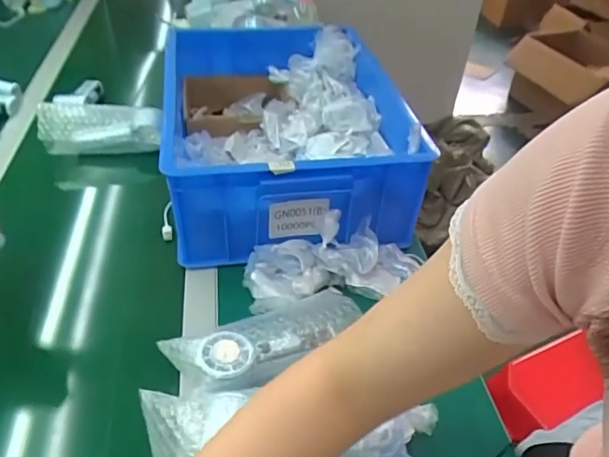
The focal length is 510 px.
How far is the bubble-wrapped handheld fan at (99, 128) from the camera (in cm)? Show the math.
Opposite edges: (37, 128), (161, 128)
Real span ≈ 21.2 cm
Apparent span = 161 - 37 = 124 px
Distance from the camera = focal length × real span / apparent span = 510 × 21.2 / 124 = 87.2 cm
